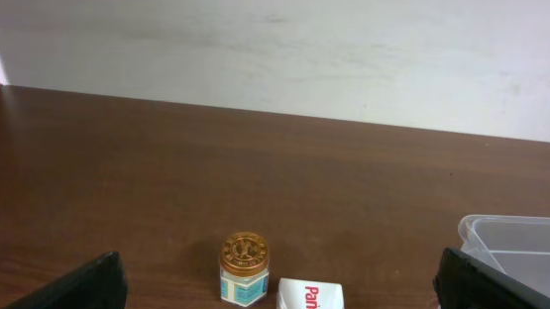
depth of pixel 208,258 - 12 inches
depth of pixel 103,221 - 13 inches
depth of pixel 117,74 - 24 inches
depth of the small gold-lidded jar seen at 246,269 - 10 inches
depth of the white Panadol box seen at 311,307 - 9 inches
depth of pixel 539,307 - 2 inches
